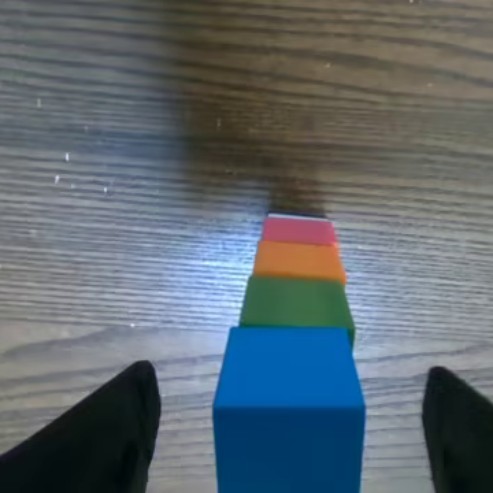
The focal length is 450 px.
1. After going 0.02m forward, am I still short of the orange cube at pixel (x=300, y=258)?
yep
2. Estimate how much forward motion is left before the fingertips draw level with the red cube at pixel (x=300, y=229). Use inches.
approximately 2.7in
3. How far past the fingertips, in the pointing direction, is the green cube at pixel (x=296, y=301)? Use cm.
approximately 1.7cm
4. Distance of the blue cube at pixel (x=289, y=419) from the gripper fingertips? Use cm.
approximately 2.5cm
